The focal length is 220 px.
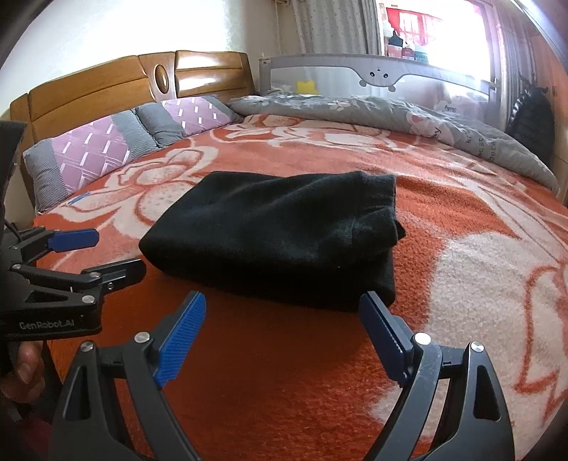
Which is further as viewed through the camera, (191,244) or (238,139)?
(238,139)

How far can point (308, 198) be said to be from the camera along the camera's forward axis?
0.18 meters

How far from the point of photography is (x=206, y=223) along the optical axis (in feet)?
0.61

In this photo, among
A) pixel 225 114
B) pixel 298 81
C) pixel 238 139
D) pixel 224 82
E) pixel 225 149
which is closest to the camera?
pixel 225 149

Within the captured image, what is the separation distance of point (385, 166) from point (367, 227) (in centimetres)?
38.1

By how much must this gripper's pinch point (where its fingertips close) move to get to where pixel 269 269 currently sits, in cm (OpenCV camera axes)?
(-0.9, -1.2, 1.8)

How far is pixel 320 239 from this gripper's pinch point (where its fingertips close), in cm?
4.8

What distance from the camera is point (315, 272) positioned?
14.0 centimetres

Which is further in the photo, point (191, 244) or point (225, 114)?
point (225, 114)

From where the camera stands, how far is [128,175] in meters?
0.58

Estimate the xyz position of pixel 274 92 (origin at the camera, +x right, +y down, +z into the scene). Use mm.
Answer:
(-59, -1180, 1548)

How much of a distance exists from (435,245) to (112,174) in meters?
0.96

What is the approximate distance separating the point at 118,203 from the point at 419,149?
0.88 metres

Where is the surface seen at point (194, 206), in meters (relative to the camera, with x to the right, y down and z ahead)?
(-0.092, -0.029, 0.219)

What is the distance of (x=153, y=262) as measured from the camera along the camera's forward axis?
0.20 metres

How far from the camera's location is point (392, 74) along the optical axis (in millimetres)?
1074

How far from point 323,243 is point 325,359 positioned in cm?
8.3

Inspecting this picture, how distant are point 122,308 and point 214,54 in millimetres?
1738

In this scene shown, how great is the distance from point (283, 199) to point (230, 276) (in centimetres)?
7.8

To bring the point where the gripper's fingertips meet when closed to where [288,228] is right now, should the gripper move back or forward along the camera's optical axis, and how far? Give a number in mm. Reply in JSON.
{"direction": "forward", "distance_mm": 34}

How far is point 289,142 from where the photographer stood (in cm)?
62.3

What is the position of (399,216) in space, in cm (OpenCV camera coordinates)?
(16.6, -2.4, 27.4)

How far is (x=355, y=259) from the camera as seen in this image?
136 mm

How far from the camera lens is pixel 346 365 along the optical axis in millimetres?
126

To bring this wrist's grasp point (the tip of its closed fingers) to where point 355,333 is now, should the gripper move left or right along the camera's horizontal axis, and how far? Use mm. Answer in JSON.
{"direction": "right", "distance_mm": 55}

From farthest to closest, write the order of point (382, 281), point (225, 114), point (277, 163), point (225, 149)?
point (225, 114) → point (225, 149) → point (277, 163) → point (382, 281)

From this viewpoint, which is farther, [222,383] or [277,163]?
[277,163]
